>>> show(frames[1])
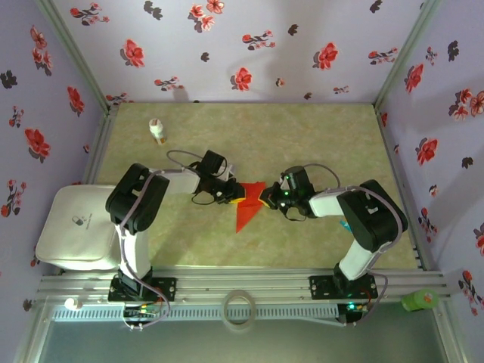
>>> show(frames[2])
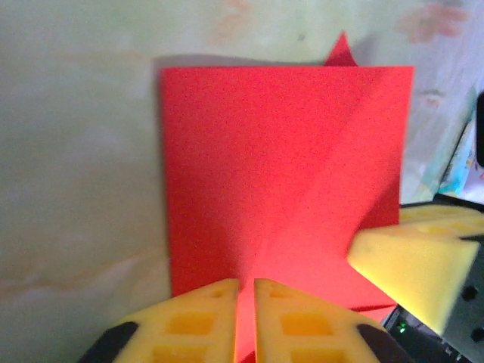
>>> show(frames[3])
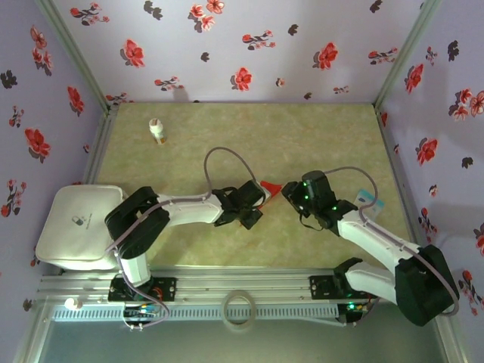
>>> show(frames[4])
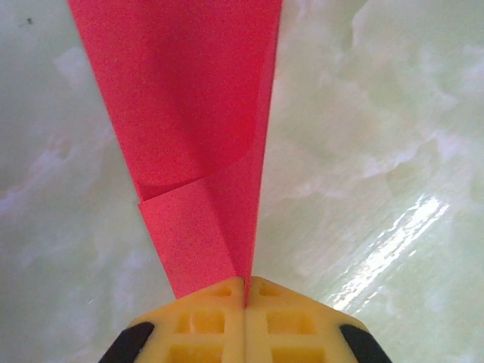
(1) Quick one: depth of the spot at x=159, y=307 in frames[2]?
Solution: 7.1 centimetres
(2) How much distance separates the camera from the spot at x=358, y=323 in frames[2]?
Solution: 6.4 centimetres
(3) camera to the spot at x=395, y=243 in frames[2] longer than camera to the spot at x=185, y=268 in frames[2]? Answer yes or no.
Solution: Yes
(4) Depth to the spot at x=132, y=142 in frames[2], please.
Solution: 5.6 centimetres
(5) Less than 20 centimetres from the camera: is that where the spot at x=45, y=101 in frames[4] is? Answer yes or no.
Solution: Yes
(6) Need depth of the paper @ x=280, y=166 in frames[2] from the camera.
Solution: 8.8 centimetres
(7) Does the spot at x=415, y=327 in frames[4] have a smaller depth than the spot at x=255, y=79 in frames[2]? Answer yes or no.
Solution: No
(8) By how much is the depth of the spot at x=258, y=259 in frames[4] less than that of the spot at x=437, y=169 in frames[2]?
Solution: 21.1 centimetres
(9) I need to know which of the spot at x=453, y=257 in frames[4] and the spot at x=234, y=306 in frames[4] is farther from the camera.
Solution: The spot at x=453, y=257 in frames[4]
